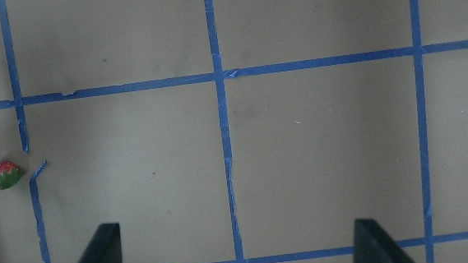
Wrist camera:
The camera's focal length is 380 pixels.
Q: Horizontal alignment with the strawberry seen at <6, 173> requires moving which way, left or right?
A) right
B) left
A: B
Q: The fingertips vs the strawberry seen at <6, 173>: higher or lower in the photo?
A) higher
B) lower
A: B
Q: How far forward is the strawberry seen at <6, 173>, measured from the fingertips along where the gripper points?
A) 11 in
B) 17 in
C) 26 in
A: A
